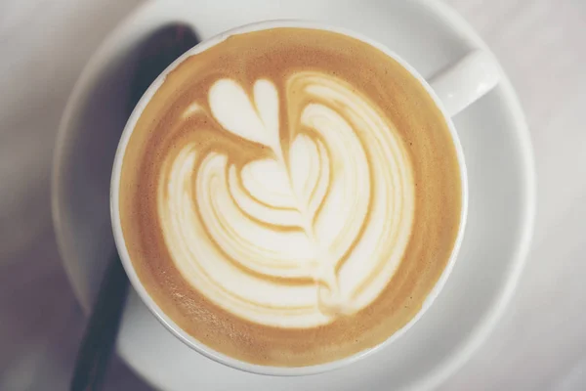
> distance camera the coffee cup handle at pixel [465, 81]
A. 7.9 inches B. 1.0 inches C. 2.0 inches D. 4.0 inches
A
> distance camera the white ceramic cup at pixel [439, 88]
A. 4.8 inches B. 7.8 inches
B
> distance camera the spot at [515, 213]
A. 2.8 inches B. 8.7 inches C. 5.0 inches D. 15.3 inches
B
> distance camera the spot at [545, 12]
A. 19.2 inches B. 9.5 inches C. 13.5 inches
B
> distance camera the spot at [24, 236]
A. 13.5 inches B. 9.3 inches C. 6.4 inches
B
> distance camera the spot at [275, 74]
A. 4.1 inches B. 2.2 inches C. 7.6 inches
C
